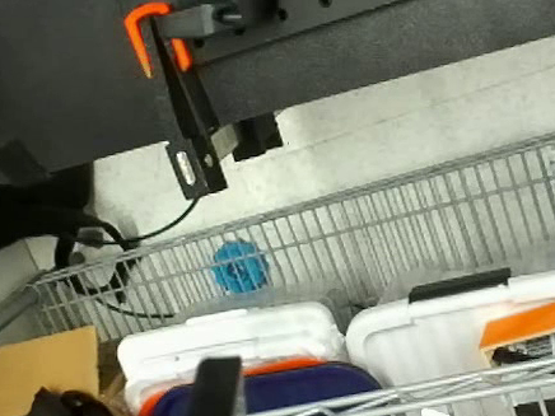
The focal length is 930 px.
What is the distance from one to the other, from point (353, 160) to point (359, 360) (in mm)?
355

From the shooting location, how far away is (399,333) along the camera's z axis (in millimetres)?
1073

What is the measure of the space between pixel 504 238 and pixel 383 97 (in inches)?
10.17

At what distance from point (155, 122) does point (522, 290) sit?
1.925ft

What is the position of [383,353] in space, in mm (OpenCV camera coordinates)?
(125, 171, 1084)

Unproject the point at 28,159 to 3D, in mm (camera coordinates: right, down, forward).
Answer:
(-154, -29, 597)

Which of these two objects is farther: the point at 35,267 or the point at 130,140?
the point at 35,267

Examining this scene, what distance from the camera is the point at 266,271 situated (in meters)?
1.396

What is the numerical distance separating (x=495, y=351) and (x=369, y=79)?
0.584 m

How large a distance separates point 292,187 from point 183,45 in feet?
2.855

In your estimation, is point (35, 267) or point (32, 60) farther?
point (35, 267)

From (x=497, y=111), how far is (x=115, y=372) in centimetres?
62.0

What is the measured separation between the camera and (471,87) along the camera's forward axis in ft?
4.181

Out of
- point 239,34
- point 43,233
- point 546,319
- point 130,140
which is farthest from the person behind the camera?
point 43,233

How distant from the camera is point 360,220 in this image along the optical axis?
132.1cm

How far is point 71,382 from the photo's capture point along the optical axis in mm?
1190

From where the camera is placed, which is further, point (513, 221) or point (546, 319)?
point (513, 221)

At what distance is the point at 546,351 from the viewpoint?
3.208ft

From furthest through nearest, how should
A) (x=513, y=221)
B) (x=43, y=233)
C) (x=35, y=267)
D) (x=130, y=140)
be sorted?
(x=35, y=267) > (x=43, y=233) > (x=513, y=221) > (x=130, y=140)

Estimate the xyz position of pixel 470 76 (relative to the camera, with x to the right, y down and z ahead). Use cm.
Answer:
(26.1, -17.6, 127.0)

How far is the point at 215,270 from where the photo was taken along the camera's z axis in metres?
1.422

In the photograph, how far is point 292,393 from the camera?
105.7cm

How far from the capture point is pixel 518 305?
1.017 m
